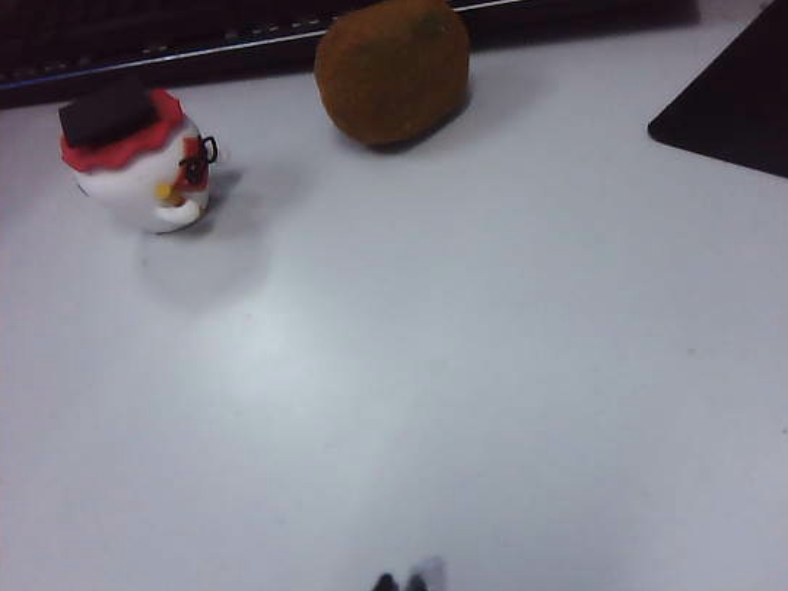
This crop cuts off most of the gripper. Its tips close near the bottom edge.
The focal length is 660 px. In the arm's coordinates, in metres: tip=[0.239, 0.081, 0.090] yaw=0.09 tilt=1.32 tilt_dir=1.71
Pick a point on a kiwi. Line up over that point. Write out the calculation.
Kiwi: pixel (393, 59)
Going straight down, the gripper lands: below the picture
Gap right in the picture ≈ -0.029 m
Gap up in the picture ≈ 0.230 m
Picture right, in the arm's axes = (cos(yaw), sin(yaw)) = (cos(0.09), sin(0.09)) = (0.996, 0.090)
Picture up, in the arm's axes = (-sin(yaw), cos(yaw)) = (-0.090, 0.996)
Move = gap right * picture right + gap up * picture up = -0.029 * (0.996, 0.090) + 0.230 * (-0.090, 0.996) = (-0.050, 0.226) m
New position = tip + move = (0.239, 0.081) + (-0.050, 0.226) = (0.189, 0.307) m
Length of the move = sqrt((-0.050)^2 + 0.226^2) = 0.231 m
Lined up before the move (within 0.02 m)? 0.231 >= 0.02, so no
